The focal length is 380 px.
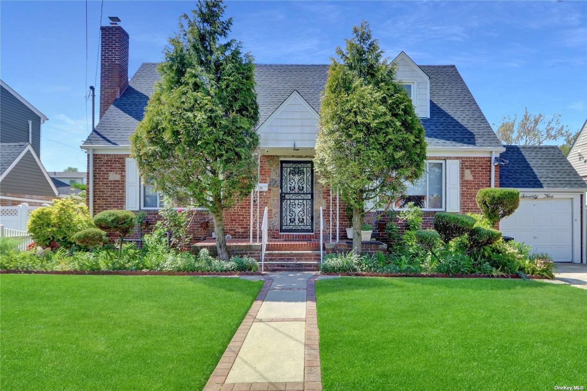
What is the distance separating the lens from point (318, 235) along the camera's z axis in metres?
11.4

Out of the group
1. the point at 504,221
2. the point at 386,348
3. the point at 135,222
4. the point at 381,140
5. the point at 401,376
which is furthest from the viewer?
the point at 504,221

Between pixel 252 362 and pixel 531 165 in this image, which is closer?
pixel 252 362

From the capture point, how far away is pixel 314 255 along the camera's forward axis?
9.48 m

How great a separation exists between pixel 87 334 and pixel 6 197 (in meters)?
14.2

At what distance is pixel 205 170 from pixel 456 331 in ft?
20.1

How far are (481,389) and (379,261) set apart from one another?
5.61 meters

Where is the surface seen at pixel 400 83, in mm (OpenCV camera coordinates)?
(2484, -2598, 8828)

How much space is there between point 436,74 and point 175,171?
11.0 m

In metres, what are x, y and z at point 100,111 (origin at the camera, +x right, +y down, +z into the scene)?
(-6.83, -2.97, 13.47)

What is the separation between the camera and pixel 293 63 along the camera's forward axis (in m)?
14.9

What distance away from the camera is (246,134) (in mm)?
8797

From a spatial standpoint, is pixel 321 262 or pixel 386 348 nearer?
pixel 386 348

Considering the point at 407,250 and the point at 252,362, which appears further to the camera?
the point at 407,250

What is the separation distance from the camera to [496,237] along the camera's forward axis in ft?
27.9

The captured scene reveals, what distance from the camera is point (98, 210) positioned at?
1159 centimetres

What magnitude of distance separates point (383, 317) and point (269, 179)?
7.22m

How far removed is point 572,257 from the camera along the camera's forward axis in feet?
40.6

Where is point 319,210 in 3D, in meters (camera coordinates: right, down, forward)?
(0.79, 0.45, 11.51)

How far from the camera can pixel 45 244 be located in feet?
32.6

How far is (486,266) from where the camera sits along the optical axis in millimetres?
8258

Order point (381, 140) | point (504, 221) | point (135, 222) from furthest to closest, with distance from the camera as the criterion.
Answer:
point (504, 221) > point (135, 222) > point (381, 140)

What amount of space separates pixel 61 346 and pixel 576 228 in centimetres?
1434
